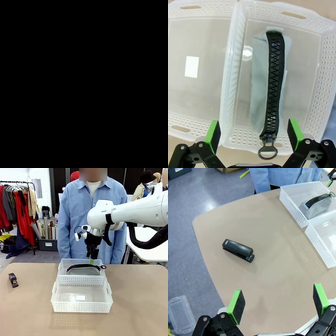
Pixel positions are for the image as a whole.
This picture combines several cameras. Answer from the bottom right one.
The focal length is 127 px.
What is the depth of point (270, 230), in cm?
51.8
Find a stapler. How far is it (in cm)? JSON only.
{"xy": [238, 250], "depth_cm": 40.6}
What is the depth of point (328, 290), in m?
0.467
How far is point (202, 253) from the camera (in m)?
0.433
